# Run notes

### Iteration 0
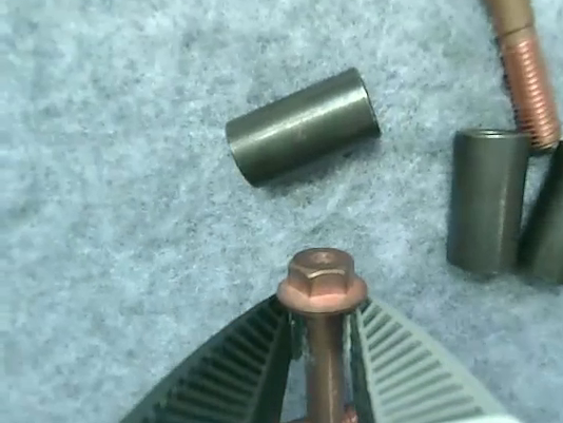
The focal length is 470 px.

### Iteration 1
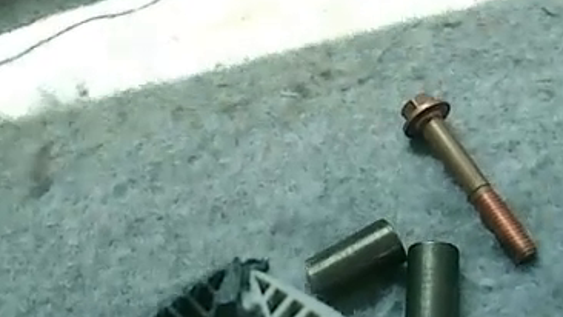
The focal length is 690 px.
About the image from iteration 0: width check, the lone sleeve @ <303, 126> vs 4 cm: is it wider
no
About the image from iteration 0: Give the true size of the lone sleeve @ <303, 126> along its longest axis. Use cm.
3.4
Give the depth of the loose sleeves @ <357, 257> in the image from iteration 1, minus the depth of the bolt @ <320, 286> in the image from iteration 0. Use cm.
13.6
